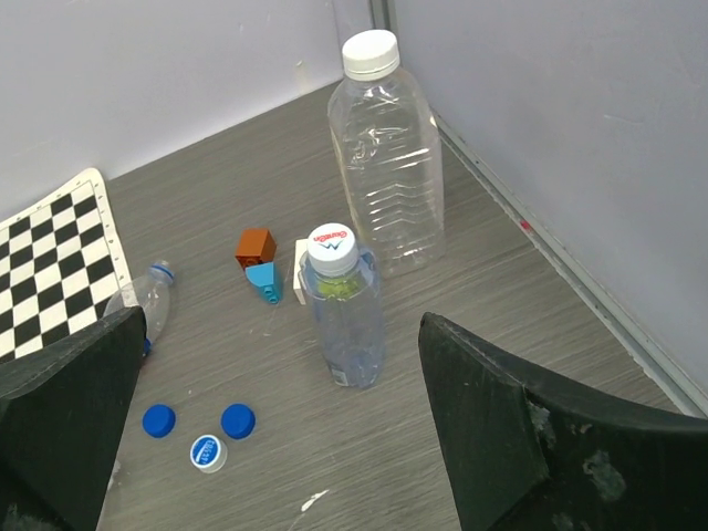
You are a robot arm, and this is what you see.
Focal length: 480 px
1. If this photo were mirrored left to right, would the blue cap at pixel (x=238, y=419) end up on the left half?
no
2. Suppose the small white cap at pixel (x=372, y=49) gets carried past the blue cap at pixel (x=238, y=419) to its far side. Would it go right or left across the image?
left
